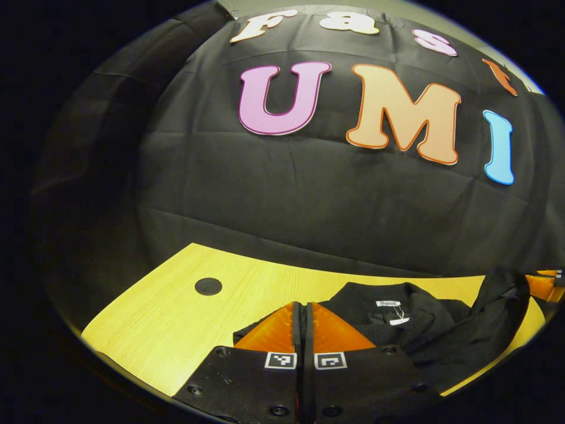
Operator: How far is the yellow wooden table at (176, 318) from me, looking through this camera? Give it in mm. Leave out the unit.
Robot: 201
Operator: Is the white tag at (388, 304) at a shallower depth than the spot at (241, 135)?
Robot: Yes
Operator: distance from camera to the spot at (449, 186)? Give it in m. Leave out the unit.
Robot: 0.338
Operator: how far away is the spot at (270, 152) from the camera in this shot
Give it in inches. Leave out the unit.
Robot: 19.2
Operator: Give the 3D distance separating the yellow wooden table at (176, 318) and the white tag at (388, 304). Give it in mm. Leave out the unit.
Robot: 355
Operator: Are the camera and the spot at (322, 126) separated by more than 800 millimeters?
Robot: No
